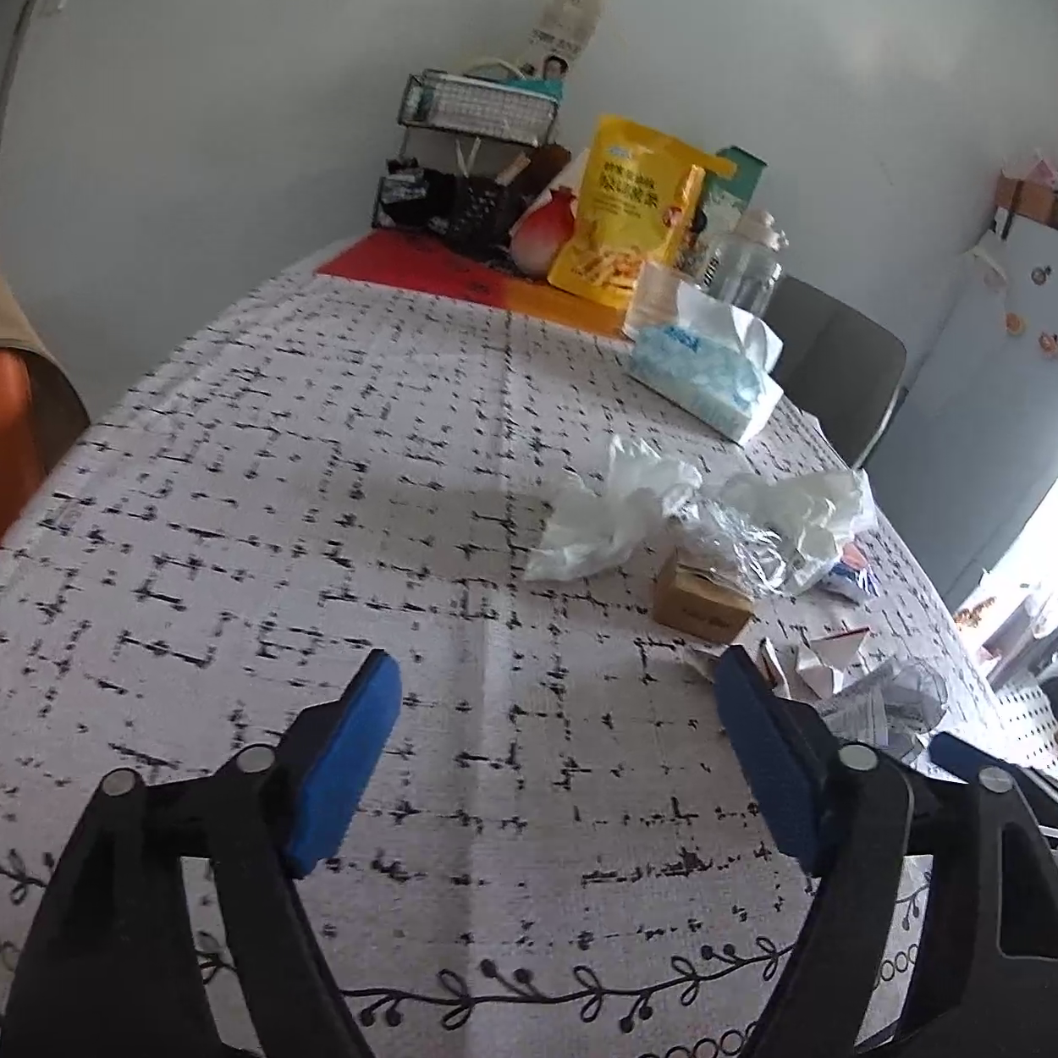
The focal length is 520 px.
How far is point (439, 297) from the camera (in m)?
0.53
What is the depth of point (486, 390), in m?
0.39
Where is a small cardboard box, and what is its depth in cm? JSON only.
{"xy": [701, 600], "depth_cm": 24.2}
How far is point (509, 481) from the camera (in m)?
0.31
